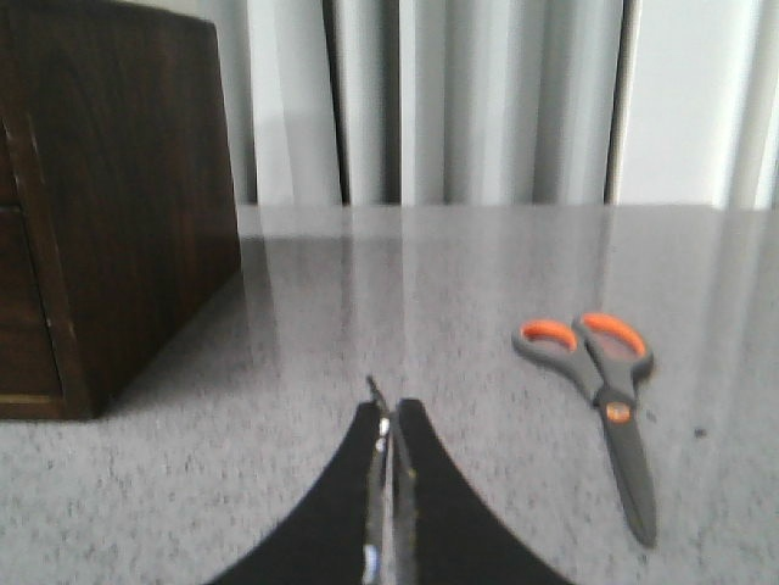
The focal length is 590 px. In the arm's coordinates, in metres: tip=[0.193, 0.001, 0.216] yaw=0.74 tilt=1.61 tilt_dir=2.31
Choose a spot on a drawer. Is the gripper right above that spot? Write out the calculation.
Drawer: at (28, 371)
Where the gripper would land: below the image
Gap right in the image ≈ -0.183 m
Gap up in the image ≈ 0.169 m
Image right, in the arm's axes = (cos(yaw), sin(yaw)) = (cos(0.74), sin(0.74)) = (0.738, 0.674)
Image up, in the arm's axes = (-sin(yaw), cos(yaw)) = (-0.674, 0.738)
Move = gap right × image right + gap up × image up = -0.183 × (0.738, 0.674) + 0.169 × (-0.674, 0.738) = (-0.249, 0.001) m
Target = tip + move = (0.193, 0.001) + (-0.249, 0.001) = (-0.056, 0.002) m
Length of the move = √((-0.249)² + 0.001²) = 0.249 m
Lined up (within 0.02 m)? 0.249 ≥ 0.02, so no
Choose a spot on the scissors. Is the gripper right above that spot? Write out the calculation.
Scissors: at (597, 362)
Where the gripper would land: below the image
Gap right in the image ≈ 0.112 m
Gap up in the image ≈ 0.207 m
Image right, in the arm's axes = (cos(yaw), sin(yaw)) = (cos(0.74), sin(0.74)) = (0.738, 0.674)
Image up, in the arm's axes = (-sin(yaw), cos(yaw)) = (-0.674, 0.738)
Move = gap right × image right + gap up × image up = 0.112 × (0.738, 0.674) + 0.207 × (-0.674, 0.738) = (-0.057, 0.228) m
Target = tip + move = (0.193, 0.001) + (-0.057, 0.228) = (0.136, 0.229) m
Length of the move = √((-0.057)² + 0.228²) = 0.235 m
Lined up (within 0.02 m)? 0.235 ≥ 0.02, so no
